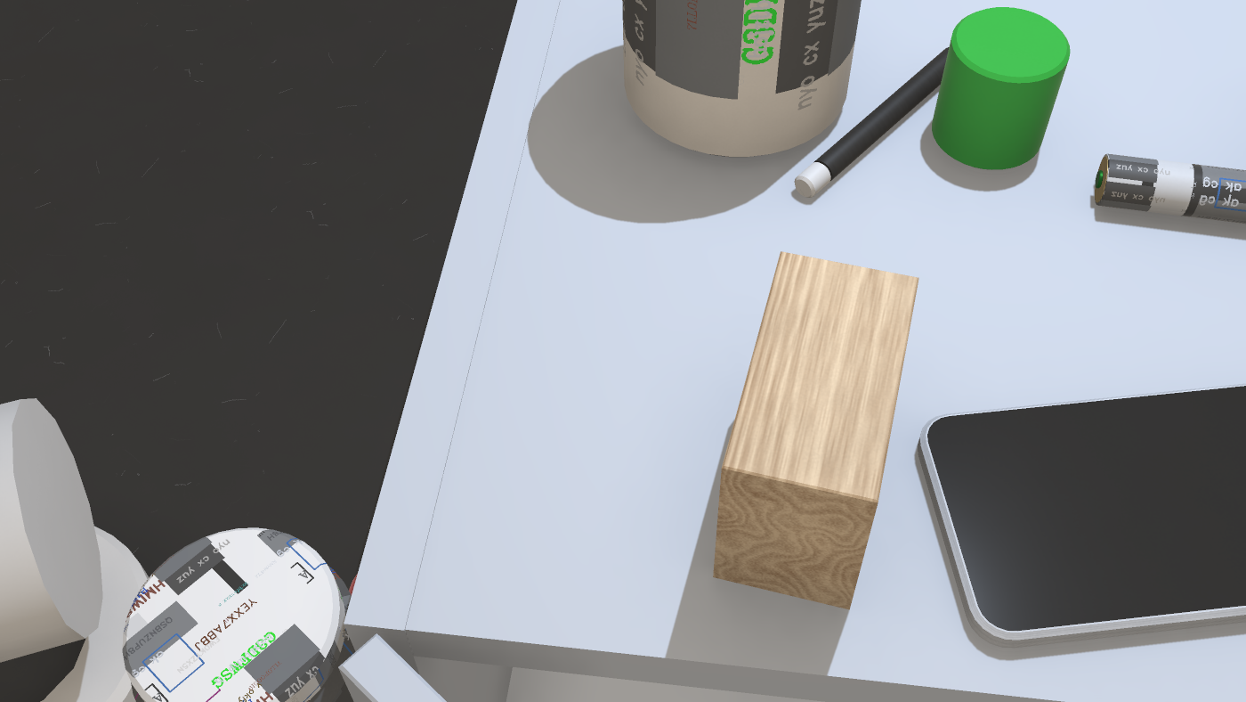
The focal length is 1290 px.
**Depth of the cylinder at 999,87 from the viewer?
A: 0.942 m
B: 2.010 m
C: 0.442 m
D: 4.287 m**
C

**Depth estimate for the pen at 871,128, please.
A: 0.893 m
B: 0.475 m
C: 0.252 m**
B

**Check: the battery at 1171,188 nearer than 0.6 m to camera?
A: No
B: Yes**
B

